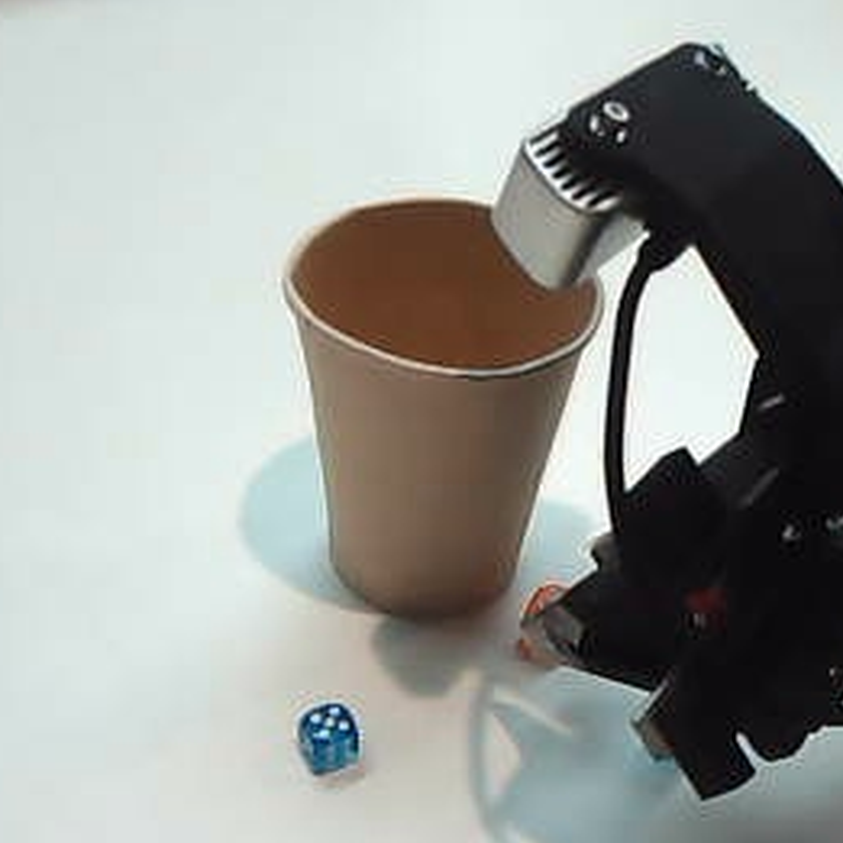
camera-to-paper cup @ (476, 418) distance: 34 cm
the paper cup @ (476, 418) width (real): 6 cm
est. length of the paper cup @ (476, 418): 11 cm
